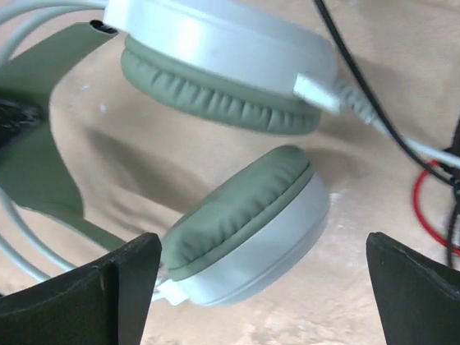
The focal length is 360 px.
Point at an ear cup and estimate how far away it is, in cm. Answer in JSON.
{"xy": [190, 89], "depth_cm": 13.4}
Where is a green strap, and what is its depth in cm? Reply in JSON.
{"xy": [28, 172], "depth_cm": 23.7}
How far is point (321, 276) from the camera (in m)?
0.254
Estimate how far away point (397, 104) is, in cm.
21.0
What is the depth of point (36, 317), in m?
0.069
